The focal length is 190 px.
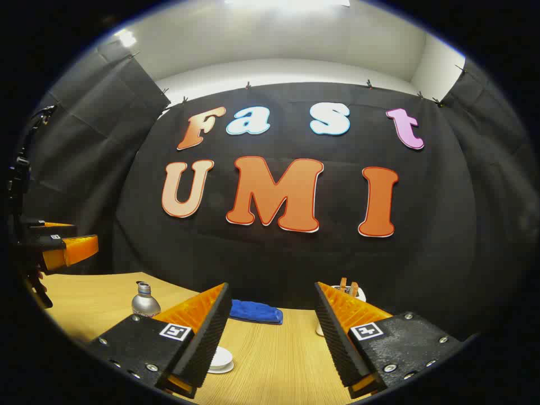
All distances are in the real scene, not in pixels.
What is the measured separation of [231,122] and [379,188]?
2.689 feet

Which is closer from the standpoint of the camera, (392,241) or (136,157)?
(392,241)

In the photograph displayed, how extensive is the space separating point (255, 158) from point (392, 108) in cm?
82.0

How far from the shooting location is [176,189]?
32.37 inches

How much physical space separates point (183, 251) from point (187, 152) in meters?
0.584

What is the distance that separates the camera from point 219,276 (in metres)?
0.673

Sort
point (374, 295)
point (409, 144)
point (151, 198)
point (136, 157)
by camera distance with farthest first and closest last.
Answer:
point (136, 157)
point (151, 198)
point (409, 144)
point (374, 295)

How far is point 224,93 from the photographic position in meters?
0.992

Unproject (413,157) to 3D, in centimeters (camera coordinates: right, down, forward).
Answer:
(63.5, -23.4, 58.2)

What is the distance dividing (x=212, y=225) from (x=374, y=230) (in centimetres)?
64.0

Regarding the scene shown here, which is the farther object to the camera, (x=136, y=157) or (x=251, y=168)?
(x=136, y=157)

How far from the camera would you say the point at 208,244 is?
0.711m

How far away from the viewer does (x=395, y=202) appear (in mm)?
560

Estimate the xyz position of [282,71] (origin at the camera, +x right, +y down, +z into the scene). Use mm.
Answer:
(90, -1103, 983)

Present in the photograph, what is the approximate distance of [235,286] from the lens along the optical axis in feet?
2.156

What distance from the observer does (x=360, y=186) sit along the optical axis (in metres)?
0.618

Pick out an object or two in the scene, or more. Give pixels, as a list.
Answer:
- white teacup lid (220, 359)

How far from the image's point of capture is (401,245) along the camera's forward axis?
52.6cm
